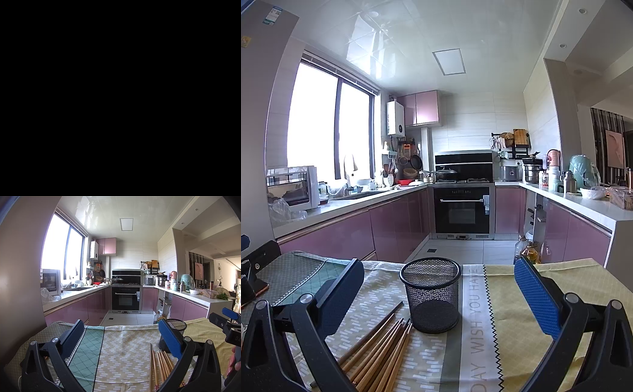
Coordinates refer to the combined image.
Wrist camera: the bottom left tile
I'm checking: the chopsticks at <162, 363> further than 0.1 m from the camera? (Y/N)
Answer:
Y.
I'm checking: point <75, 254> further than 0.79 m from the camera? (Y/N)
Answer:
Y.
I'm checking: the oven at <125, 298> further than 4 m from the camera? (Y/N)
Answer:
N.
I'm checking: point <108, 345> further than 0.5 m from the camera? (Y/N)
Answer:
N.
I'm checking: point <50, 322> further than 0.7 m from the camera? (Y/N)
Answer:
N.
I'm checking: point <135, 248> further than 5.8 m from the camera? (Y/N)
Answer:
N.
